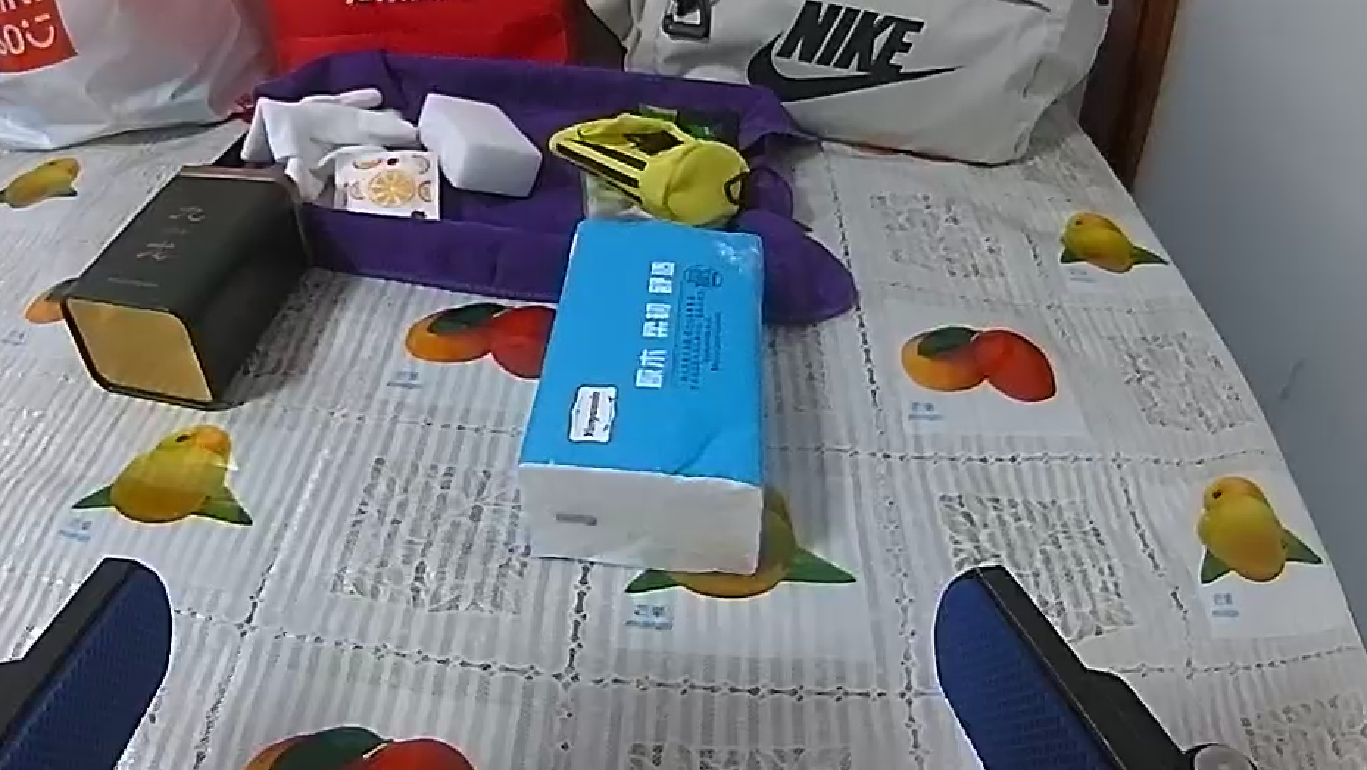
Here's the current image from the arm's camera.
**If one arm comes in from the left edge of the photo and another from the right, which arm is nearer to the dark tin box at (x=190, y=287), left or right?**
left

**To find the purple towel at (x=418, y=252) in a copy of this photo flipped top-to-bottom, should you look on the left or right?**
left

